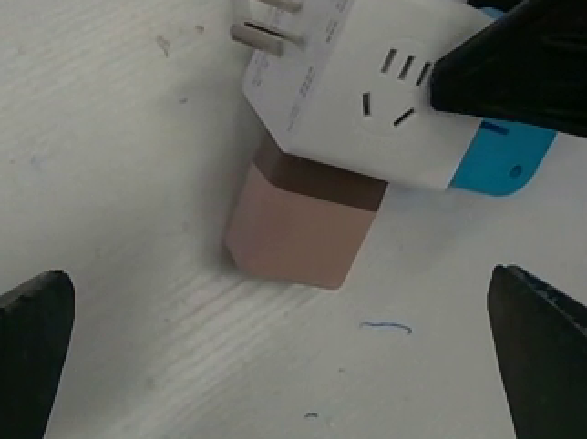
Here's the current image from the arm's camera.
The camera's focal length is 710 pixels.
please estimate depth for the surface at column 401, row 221 approx. 283mm
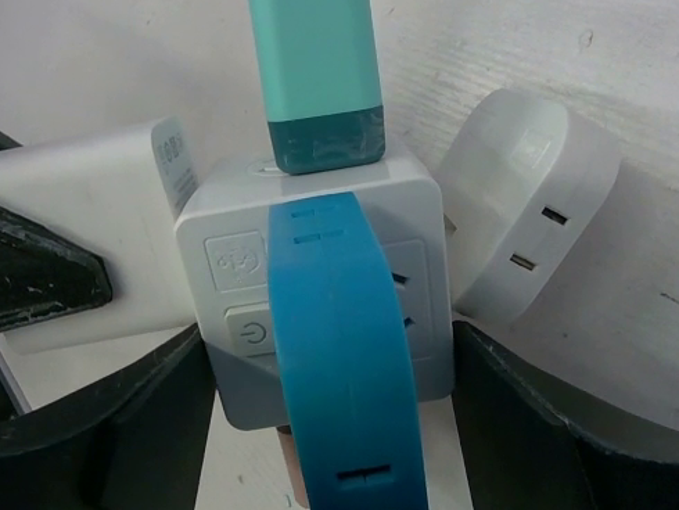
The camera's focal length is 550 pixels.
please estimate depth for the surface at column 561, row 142 approx. 122mm
